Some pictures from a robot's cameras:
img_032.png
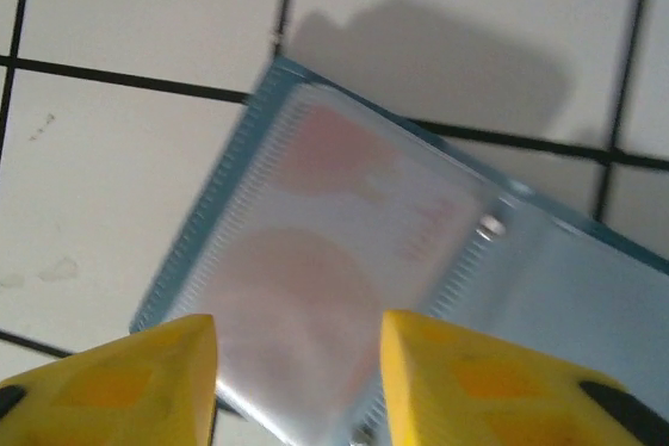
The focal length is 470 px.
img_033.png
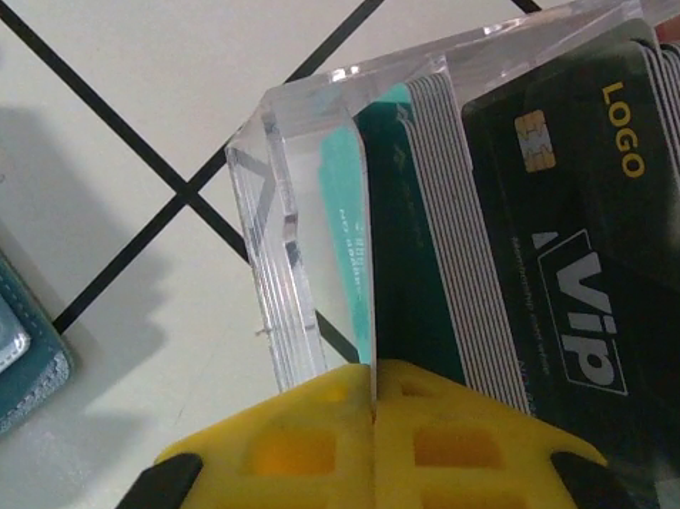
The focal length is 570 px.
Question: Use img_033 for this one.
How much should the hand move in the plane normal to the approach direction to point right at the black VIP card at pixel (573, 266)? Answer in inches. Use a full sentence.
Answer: Centering the claw on the black VIP card at pixel (573, 266) means moving it 1.5 inches to the right and 0.5 inches up.

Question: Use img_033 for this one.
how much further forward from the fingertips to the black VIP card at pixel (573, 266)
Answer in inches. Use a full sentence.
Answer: Counting only the direction the gripper points, the black VIP card at pixel (573, 266) is ahead of the jaw tips by 0.7 inches.

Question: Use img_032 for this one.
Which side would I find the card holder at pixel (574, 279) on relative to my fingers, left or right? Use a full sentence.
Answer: Relative to my fingers, the card holder at pixel (574, 279) is on my right.

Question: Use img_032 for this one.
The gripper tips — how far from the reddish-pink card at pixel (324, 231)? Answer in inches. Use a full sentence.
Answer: The straight-line distance between the gripper tips and the reddish-pink card at pixel (324, 231) is 2.0 inches.

